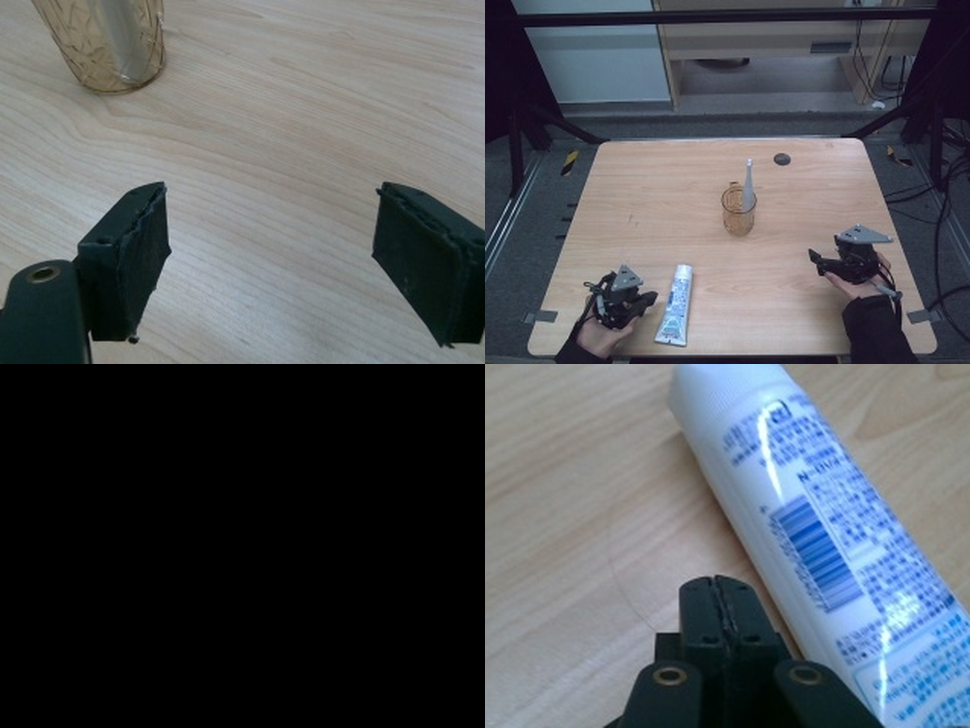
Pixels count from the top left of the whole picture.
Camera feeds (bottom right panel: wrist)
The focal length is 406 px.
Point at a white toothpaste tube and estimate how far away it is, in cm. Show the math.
Pixel: (843, 551)
Edges: (785, 619), (904, 528)
Apparent span = √((904 - 785)² + (619 - 528)²) = 150 px
Actual span ≈ 4.3 cm
Depth = focal length · actual span / apparent span = 406 · 4.3 / 150 = 11.6 cm
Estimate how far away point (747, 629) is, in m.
0.081
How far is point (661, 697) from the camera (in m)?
0.066
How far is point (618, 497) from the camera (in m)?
0.146
